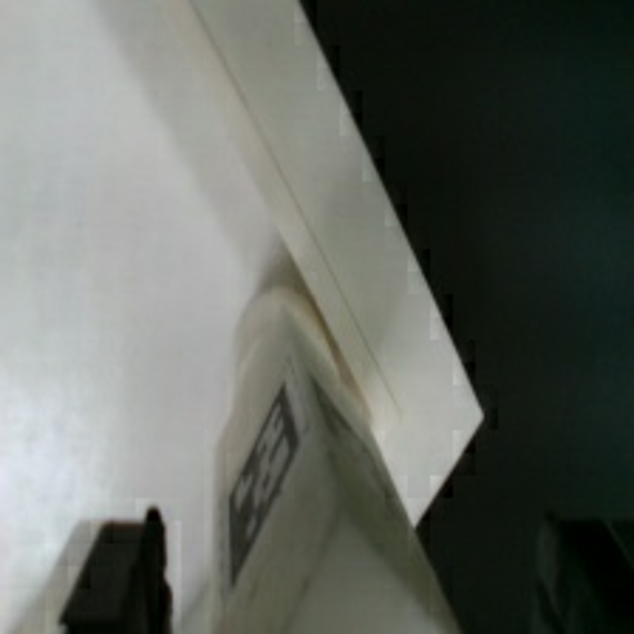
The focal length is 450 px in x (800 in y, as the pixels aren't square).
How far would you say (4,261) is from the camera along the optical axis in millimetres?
137

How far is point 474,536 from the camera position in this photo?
0.183 meters

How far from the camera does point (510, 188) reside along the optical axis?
0.163 m

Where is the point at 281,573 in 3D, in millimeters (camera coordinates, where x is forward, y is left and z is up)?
(74, 7, -24)

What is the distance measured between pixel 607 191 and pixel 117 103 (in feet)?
0.568

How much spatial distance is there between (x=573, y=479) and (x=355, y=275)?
120mm

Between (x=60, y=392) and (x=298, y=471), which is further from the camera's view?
(x=60, y=392)

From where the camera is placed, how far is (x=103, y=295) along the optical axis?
5.63 inches

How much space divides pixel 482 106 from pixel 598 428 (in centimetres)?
9.4

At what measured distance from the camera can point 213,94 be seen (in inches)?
4.53

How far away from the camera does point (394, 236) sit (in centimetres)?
12.8

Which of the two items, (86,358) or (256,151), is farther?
(86,358)

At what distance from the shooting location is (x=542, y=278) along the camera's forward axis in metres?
0.170

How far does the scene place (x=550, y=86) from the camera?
16.0 cm

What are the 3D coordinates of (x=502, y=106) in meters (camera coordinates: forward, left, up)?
(0.158, -0.063, 0.041)

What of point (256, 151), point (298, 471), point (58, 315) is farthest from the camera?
point (58, 315)

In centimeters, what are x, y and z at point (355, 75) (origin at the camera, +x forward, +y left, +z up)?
(14.7, -1.1, 4.4)

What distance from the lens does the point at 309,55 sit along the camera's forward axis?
0.117 m

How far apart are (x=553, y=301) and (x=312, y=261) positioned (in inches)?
4.05

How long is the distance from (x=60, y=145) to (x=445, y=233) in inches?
4.96

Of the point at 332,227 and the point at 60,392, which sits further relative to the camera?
the point at 60,392

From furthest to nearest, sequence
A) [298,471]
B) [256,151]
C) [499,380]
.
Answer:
1. [499,380]
2. [256,151]
3. [298,471]

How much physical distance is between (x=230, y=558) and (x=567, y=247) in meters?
0.144
